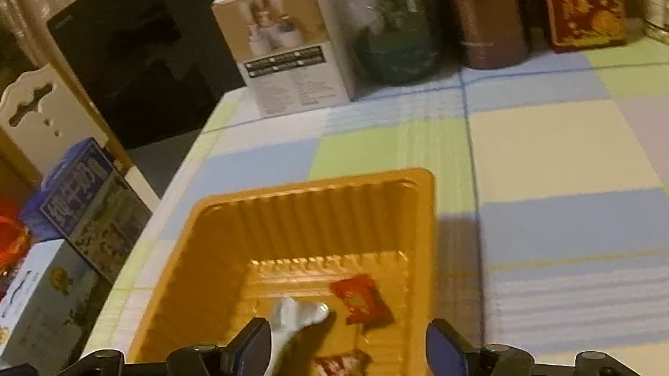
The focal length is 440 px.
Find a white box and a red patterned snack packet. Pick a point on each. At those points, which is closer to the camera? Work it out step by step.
White box: at (279, 20), depth ~ 48.9 cm
Red patterned snack packet: at (357, 292), depth ~ 32.9 cm
Compare the depths: 32.9 < 48.9
Answer: red patterned snack packet
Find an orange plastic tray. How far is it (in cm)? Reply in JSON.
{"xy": [259, 246], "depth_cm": 39.6}
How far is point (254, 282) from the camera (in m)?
0.390
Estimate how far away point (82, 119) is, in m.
1.290
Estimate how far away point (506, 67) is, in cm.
51.7
